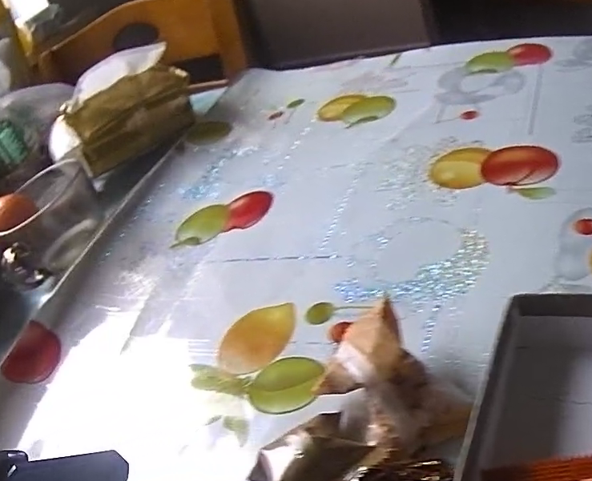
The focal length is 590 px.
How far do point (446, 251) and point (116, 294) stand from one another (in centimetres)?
27.5

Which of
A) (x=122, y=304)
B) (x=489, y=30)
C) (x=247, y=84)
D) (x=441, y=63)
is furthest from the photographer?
(x=489, y=30)

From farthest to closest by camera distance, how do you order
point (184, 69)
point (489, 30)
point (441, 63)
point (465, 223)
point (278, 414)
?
1. point (489, 30)
2. point (184, 69)
3. point (441, 63)
4. point (465, 223)
5. point (278, 414)

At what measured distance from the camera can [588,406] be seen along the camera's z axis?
0.254 meters

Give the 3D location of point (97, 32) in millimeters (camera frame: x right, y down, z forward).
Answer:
(-331, -344, 893)

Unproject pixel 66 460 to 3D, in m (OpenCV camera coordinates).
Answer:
(-0.095, 0.081, 0.215)

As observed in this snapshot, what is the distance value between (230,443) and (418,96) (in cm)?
39.5

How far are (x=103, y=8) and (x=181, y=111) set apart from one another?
720mm

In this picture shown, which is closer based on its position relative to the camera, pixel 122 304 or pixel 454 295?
pixel 454 295

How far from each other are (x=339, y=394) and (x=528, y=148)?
25.8 centimetres

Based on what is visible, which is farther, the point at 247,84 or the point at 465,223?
the point at 247,84

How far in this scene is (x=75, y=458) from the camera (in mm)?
219

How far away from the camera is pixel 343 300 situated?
1.264ft

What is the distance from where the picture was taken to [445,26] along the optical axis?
1.211 meters

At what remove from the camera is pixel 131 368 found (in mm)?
414

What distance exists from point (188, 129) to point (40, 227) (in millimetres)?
254

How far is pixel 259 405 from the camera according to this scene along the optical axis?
34.2 centimetres

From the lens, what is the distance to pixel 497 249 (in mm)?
370

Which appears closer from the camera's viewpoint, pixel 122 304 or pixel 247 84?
pixel 122 304

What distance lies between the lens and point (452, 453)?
267mm

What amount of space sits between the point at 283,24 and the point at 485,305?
107.8 centimetres

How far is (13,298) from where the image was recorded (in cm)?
58.3

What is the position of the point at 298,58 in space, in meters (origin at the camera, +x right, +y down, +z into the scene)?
(-0.009, -0.411, 1.311)
